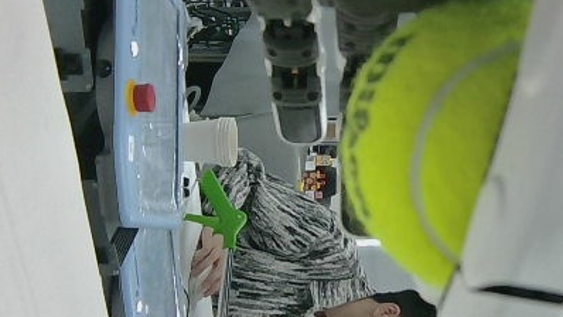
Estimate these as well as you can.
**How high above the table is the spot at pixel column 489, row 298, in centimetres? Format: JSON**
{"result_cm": 24.7}

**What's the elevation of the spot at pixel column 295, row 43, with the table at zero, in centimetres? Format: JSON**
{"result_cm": 21.2}

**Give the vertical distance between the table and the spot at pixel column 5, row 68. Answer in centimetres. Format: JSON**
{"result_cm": 0.0}

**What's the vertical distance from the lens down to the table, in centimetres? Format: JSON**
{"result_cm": 22.6}

